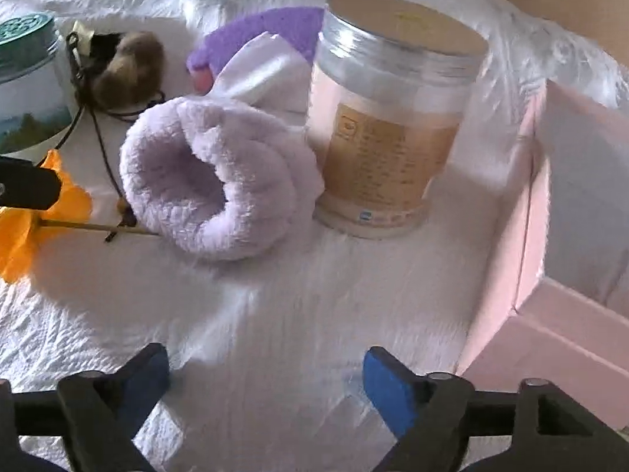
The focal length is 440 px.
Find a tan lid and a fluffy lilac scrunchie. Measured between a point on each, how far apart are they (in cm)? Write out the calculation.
Tan lid: at (413, 25), depth ≈ 15.5 cm
Fluffy lilac scrunchie: at (200, 185), depth ≈ 17.8 cm
Gap across the image ≈ 10.7 cm
Depth gap = 17.8 - 15.5 = 2.3 cm
Straight-line distance = √(gap across the image² + depth gap²) = √(10.7² + 2.3²) = 10.9 cm
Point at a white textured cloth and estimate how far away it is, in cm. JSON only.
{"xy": [266, 340], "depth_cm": 16.0}
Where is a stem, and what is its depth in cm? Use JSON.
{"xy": [46, 222], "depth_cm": 17.9}
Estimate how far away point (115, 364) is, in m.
0.15
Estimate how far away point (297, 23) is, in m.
0.27
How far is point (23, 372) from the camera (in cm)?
14.5
